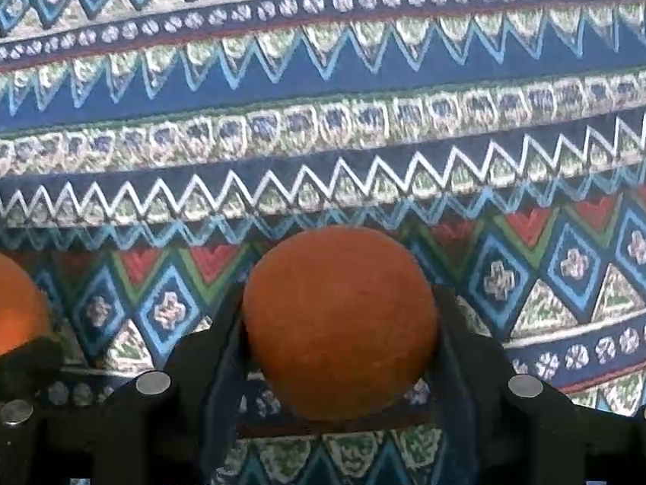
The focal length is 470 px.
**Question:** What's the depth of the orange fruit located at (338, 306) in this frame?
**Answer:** 90 mm

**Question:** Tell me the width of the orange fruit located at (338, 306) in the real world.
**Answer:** 40 mm

